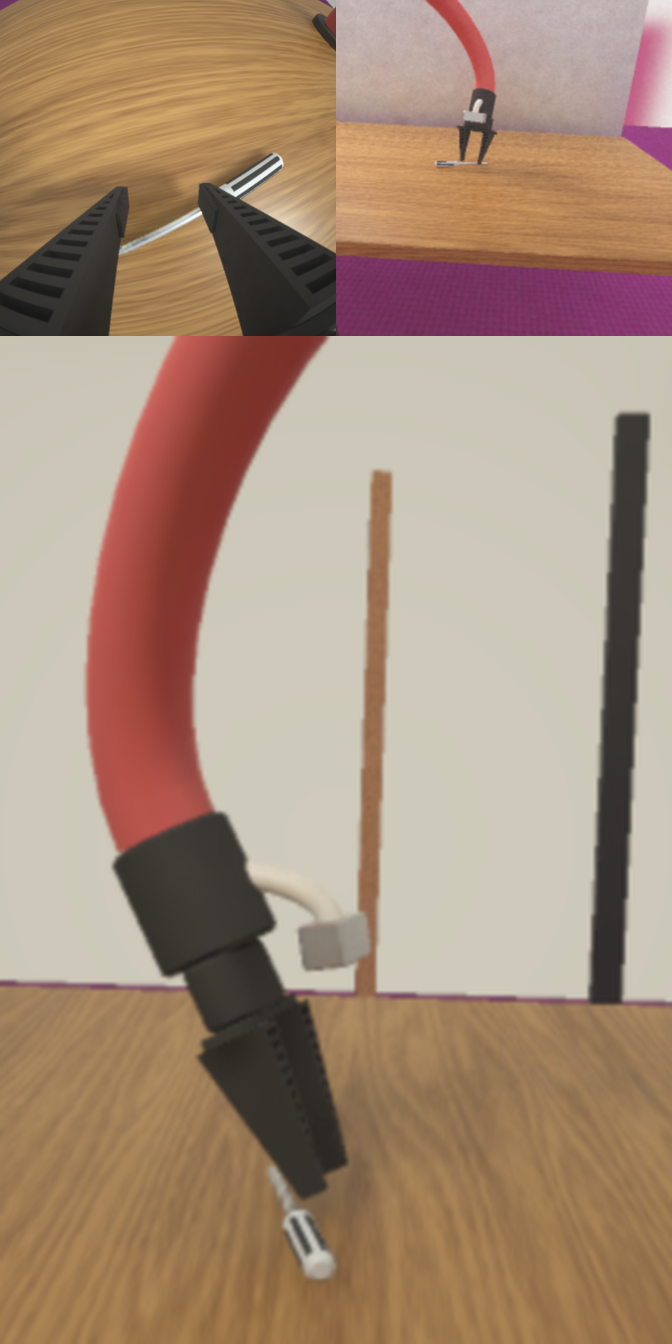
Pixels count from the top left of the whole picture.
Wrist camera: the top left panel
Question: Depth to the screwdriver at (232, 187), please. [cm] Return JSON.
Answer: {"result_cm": 11.8}

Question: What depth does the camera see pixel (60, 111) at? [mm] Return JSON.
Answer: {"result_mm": 126}

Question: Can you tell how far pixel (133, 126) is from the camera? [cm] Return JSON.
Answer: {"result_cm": 13.1}

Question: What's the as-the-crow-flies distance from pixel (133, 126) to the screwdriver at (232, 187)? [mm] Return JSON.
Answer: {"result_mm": 80}

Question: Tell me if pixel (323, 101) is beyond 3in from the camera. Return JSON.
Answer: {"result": true}

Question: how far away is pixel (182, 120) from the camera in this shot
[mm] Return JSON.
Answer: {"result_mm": 136}

